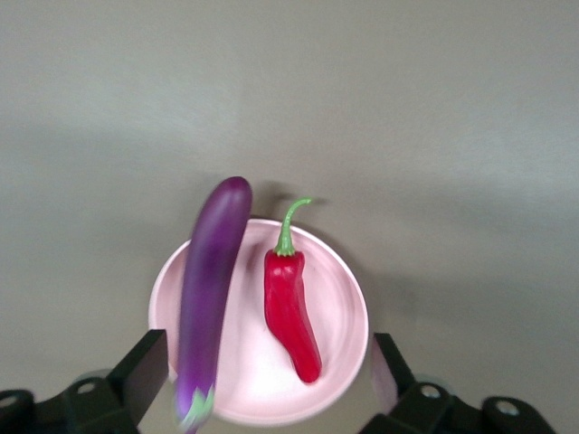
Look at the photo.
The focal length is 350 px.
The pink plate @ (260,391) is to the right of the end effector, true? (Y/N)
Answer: N
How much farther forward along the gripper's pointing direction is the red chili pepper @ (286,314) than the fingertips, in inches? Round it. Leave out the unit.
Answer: 5
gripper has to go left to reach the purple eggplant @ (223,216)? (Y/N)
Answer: Y
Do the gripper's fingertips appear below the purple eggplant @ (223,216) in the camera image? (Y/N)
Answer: Y
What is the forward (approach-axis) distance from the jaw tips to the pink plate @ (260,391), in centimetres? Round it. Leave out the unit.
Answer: 17
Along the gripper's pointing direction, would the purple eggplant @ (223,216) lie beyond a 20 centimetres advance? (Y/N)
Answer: N
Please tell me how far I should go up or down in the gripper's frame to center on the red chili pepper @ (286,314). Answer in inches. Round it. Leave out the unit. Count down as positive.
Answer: 1
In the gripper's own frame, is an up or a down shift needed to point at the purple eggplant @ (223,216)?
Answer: up
